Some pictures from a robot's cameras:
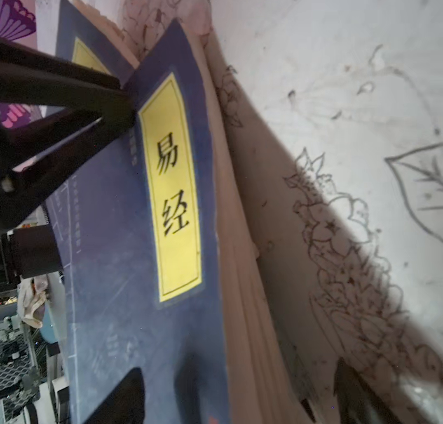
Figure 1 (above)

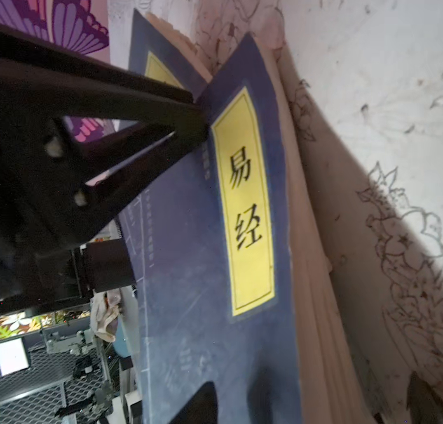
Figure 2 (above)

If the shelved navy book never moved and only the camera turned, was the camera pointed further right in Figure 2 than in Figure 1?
no
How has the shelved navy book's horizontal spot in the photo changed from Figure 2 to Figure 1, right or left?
left
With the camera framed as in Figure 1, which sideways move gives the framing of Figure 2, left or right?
left
